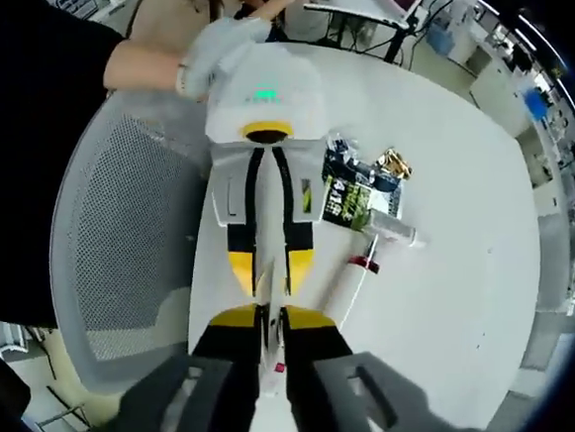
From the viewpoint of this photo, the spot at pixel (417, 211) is 30.1 cm away.
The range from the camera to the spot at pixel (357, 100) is 34.8 cm.
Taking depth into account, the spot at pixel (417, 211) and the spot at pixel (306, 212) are 24.8 cm apart.
